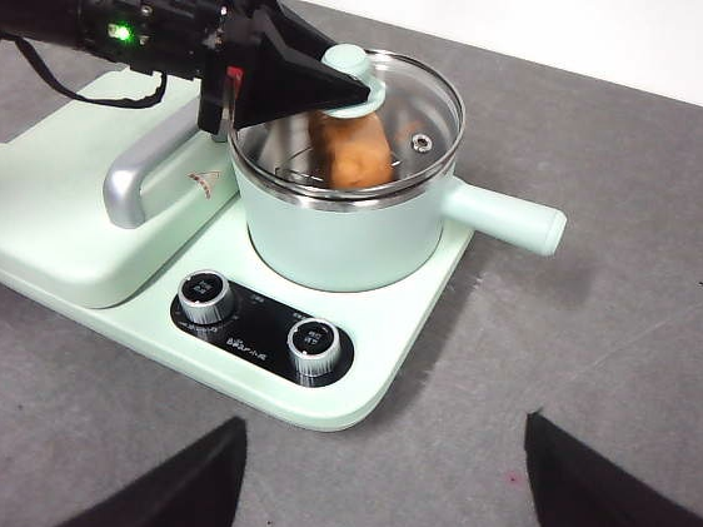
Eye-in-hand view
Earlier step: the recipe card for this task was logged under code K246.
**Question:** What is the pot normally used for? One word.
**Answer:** Cooking

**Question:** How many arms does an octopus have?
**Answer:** An octopus has eight arms.

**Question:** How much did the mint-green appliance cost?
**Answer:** Can't tell from the photo

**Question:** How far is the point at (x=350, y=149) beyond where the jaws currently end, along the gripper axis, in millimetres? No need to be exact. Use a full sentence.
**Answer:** To be level with the point at (x=350, y=149), the gripper must still advance 281 millimetres.

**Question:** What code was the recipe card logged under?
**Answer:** K246

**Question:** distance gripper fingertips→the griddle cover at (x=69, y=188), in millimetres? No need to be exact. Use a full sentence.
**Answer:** The separation between the fingertips and the griddle cover at (x=69, y=188) measures 382 millimetres.

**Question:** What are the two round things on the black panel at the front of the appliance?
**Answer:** Control knobs

